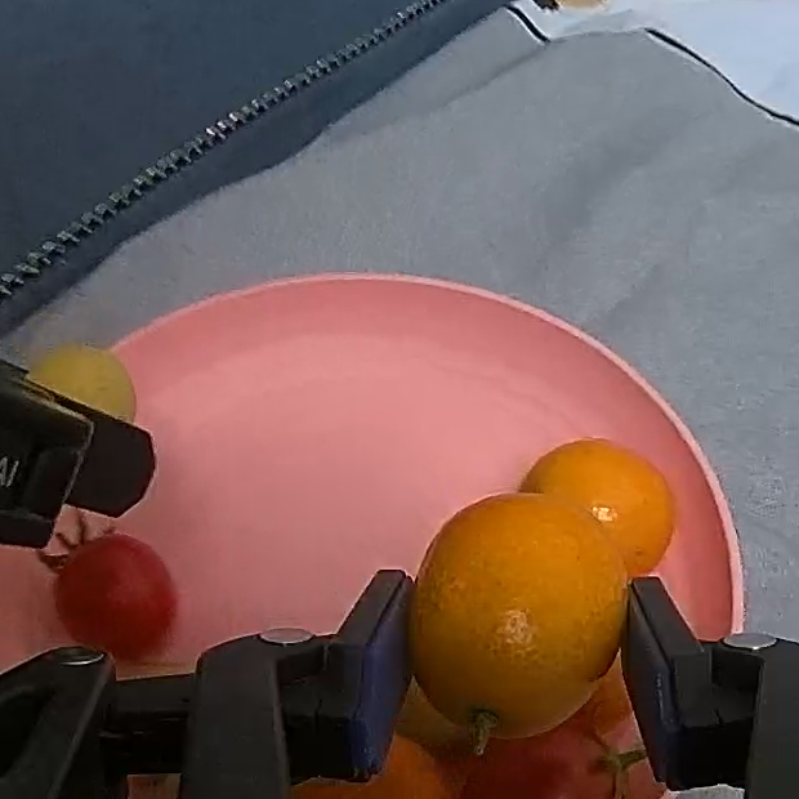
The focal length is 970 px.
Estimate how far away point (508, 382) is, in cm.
28.0
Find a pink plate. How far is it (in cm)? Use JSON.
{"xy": [325, 418], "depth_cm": 27.4}
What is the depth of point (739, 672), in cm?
10.0
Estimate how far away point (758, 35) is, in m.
0.450
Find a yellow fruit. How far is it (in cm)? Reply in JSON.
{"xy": [611, 482], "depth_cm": 23.2}
